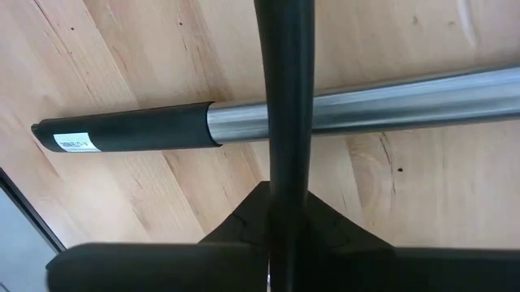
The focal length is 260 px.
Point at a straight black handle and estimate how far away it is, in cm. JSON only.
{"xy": [161, 128], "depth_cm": 11.0}
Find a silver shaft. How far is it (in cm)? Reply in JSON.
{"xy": [475, 97], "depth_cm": 7.7}
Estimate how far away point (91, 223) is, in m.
0.192
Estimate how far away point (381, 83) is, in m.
0.086
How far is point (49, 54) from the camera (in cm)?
13.2
